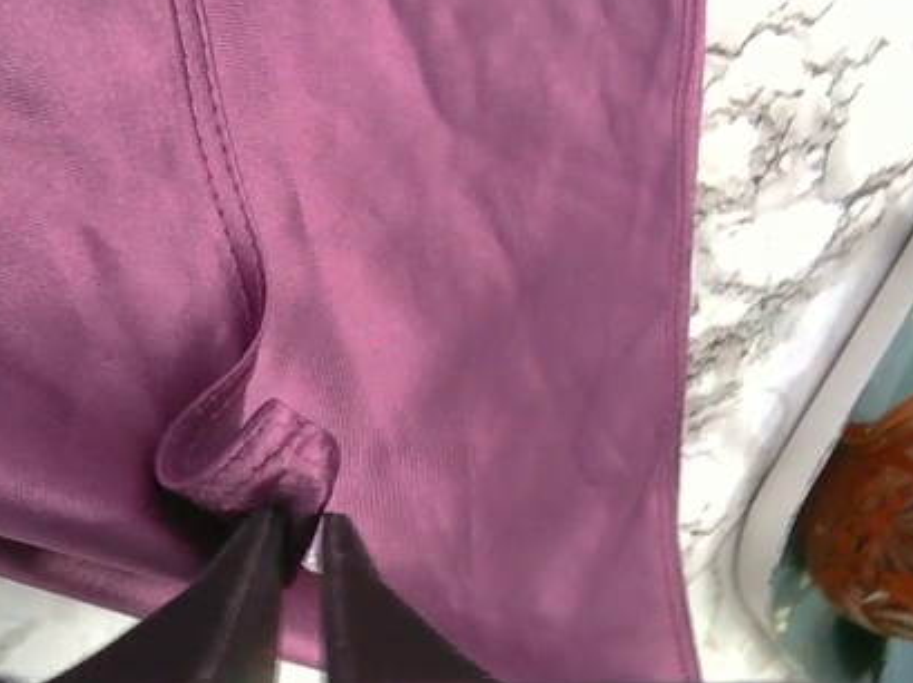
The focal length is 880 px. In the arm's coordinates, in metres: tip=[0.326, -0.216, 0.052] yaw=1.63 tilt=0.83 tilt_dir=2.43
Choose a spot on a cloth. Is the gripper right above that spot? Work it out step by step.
Cloth: pixel (77, 219)
Spot straight below the gripper: (206, 475)
Error right in the picture ≈ -0.022 m
Error up in the picture ≈ 0.051 m
Picture right, in the arm's axes = (cos(yaw), sin(yaw)) = (cos(1.63), sin(1.63)) = (-0.059, 0.998)
Picture up, in the arm's axes = (-sin(yaw), cos(yaw)) = (-0.998, -0.059)
Move = error right * picture right + error up * picture up = -0.022 * (-0.059, 0.998) + 0.051 * (-0.998, -0.059) = (-0.050, -0.025) m
New position = tip + move = (0.326, -0.216) + (-0.050, -0.025) = (0.276, -0.241) m
Length of the move = sqrt((-0.050)^2 + (-0.025)^2) = 0.056 m
Lined up (within 0.02 m)? 0.056 >= 0.02, so no
